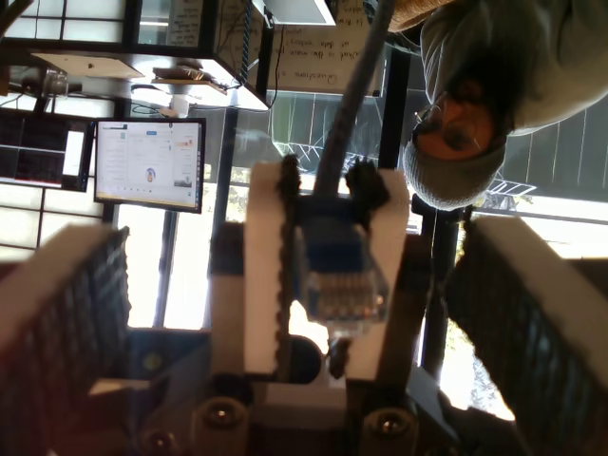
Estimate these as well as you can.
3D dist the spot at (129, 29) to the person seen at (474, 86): 1.65 metres
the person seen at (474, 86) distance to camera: 1.15 metres
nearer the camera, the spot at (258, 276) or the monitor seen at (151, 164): the spot at (258, 276)
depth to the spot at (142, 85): 1.98 metres
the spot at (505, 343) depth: 0.10 metres
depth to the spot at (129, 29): 2.33 metres
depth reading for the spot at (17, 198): 2.51 metres
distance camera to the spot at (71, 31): 2.44 metres
